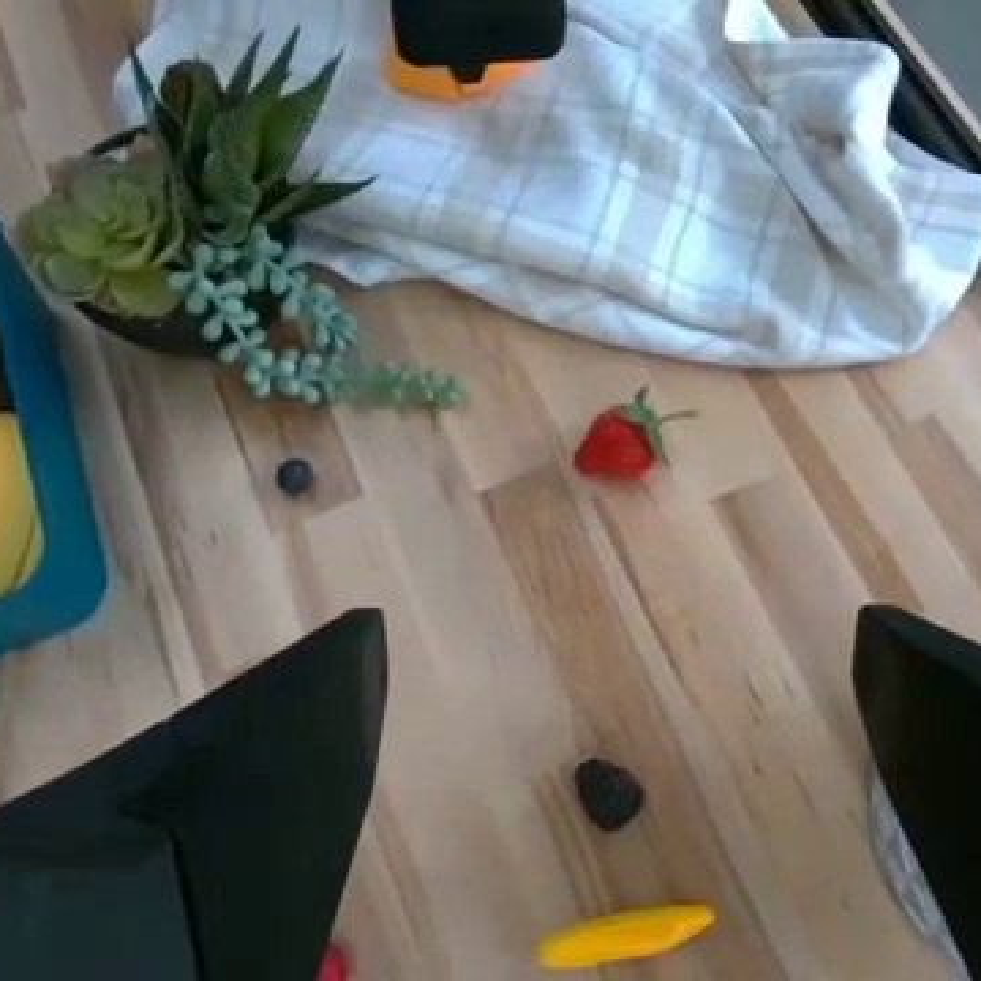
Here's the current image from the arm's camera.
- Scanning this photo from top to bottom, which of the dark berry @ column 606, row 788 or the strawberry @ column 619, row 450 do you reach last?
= the dark berry
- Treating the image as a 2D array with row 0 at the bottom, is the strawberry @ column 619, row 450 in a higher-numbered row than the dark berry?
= yes
